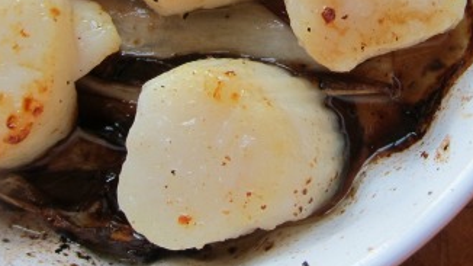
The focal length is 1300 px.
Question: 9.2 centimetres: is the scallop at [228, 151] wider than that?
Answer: no

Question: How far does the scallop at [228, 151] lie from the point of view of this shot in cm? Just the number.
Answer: 24.0

